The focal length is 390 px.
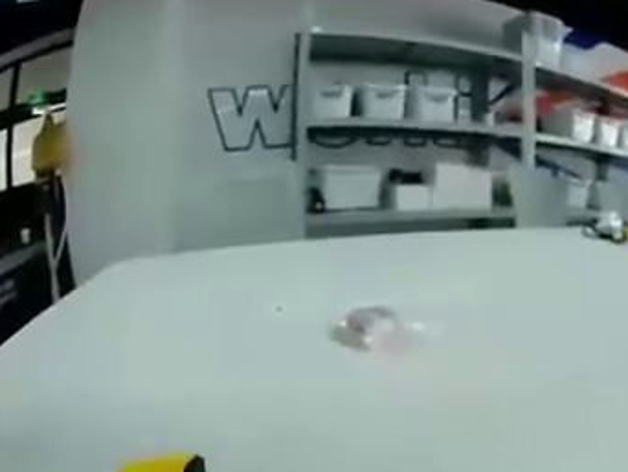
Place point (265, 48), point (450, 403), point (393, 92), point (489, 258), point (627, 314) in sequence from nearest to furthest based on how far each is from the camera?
1. point (450, 403)
2. point (627, 314)
3. point (489, 258)
4. point (393, 92)
5. point (265, 48)

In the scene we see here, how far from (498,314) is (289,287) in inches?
13.66

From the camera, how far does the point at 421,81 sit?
283.7 cm

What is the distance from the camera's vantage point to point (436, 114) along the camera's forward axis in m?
2.426

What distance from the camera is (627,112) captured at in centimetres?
270.9

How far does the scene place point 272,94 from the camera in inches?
108.62

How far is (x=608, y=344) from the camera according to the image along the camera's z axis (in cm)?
33.8

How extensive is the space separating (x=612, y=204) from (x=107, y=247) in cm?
371.8

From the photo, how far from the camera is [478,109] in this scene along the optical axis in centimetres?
287.6

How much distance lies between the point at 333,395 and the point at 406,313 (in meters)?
0.216

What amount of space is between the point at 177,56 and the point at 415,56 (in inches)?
67.55

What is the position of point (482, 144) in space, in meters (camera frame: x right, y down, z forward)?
(1.354, -0.805, 2.976)

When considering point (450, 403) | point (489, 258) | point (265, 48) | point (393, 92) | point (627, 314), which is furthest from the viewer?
point (265, 48)

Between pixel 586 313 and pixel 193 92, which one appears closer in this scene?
pixel 586 313

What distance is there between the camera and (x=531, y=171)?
65.17 inches

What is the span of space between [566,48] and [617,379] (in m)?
3.144

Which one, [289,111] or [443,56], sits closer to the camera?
[443,56]

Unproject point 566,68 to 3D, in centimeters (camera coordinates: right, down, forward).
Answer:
(179.2, -137.6, 232.0)

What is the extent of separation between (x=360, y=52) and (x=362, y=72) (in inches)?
8.76

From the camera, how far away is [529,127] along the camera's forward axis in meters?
2.245

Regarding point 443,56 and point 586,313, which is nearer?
point 586,313

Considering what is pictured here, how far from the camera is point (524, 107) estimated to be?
224.8cm

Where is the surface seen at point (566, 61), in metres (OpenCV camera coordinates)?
(1.840, -1.480, 2.374)
